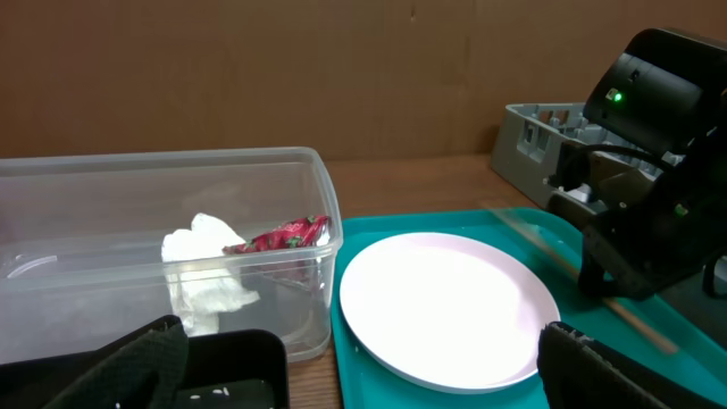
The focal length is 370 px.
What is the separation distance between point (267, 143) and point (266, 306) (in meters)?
0.394

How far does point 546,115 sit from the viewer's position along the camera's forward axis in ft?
2.016

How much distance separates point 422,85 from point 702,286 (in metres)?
0.433

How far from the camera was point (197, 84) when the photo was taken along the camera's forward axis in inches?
20.88

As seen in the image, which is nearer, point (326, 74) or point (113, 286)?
point (113, 286)

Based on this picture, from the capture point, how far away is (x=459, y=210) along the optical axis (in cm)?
49.8

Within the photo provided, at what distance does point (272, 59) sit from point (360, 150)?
7.83 inches

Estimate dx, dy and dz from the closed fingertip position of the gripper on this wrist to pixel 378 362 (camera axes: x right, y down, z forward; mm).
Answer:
(11, 87, 188)

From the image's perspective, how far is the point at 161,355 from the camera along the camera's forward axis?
0.084 meters

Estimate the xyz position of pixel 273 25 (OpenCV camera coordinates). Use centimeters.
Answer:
(-12.8, -25.1, 51.1)

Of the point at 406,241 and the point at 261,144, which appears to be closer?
the point at 406,241

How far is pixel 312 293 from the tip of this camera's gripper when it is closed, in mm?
166

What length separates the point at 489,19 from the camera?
56.5cm

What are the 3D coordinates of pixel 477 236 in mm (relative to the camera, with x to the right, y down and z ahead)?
(133, 37, 438)

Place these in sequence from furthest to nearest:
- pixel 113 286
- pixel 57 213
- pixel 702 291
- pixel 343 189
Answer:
pixel 343 189 > pixel 57 213 > pixel 702 291 > pixel 113 286

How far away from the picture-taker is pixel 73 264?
363 mm

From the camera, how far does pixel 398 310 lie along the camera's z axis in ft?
1.064

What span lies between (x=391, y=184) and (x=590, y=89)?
1.388 feet

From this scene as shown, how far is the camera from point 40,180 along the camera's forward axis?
338 mm

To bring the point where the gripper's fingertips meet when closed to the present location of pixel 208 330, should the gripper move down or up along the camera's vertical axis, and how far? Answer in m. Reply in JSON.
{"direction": "down", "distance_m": 0.051}

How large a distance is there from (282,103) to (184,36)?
15.5 cm

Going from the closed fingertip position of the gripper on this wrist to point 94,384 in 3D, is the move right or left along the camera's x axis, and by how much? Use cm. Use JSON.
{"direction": "left", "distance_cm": 4.6}

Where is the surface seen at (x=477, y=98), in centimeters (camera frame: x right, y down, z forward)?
(19.1, -18.3, 62.7)

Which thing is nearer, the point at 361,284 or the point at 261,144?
the point at 361,284

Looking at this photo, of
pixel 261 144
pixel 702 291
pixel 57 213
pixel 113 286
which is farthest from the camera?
pixel 261 144

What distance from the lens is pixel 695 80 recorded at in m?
0.221

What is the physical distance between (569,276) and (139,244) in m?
0.454
